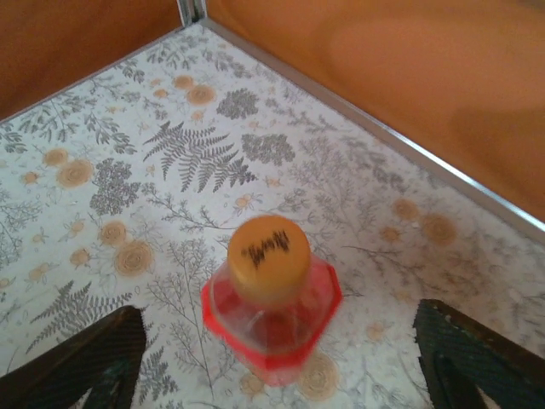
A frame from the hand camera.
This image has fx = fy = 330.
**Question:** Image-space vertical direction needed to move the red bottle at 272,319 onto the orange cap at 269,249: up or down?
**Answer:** up

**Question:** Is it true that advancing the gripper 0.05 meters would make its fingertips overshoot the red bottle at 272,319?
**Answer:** yes

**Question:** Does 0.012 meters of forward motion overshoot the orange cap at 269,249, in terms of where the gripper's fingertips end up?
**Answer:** no

